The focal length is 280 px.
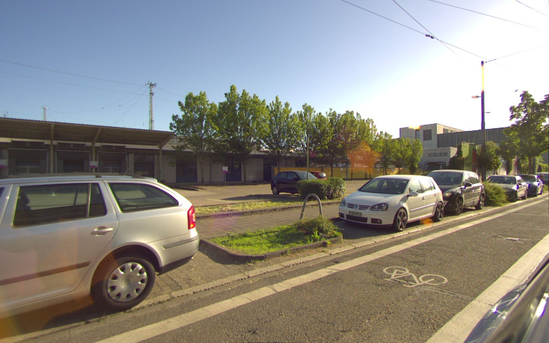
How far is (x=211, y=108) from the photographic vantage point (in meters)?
28.2

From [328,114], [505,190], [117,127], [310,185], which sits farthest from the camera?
[328,114]

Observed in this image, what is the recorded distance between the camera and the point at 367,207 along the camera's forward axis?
7.48 m

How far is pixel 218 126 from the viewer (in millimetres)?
27421

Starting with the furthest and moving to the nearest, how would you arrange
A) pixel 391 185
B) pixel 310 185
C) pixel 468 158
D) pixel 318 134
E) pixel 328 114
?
1. pixel 328 114
2. pixel 318 134
3. pixel 468 158
4. pixel 310 185
5. pixel 391 185

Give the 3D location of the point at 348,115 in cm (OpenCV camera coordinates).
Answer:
(1073, -709, 3927)

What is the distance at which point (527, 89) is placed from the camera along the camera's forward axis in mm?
23763

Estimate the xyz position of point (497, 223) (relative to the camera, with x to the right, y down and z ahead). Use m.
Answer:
(6.70, 1.56, 8.39)

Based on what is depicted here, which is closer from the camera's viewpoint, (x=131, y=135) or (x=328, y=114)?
(x=131, y=135)

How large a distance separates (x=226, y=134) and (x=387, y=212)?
890 inches

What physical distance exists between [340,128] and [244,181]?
15.5 meters

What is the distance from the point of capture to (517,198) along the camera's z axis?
15532 mm

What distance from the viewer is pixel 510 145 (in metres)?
24.3

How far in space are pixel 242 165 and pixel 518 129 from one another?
1110 inches

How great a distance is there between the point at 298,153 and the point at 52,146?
87.2ft

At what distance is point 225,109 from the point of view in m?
29.4

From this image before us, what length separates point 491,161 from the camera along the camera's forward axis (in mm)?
23664

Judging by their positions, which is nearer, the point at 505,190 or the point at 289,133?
the point at 505,190

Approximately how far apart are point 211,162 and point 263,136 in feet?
22.1

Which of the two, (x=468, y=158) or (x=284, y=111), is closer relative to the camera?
(x=468, y=158)

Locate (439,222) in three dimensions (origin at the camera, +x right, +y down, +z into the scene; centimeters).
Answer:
(513, 160, 864)

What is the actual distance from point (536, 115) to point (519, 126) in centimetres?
151

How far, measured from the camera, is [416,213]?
26.5 feet
